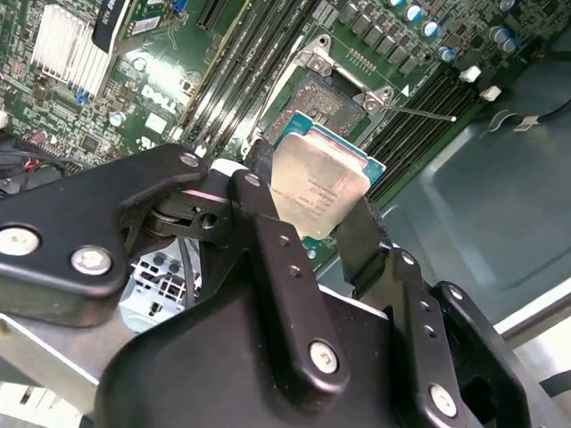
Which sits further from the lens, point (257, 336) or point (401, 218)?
point (401, 218)
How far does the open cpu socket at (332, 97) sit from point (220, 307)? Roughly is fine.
21 centimetres
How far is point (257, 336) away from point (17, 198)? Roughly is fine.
5 centimetres
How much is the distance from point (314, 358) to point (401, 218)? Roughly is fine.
23 centimetres
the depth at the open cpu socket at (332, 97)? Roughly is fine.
25 centimetres
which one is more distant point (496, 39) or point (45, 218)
point (496, 39)
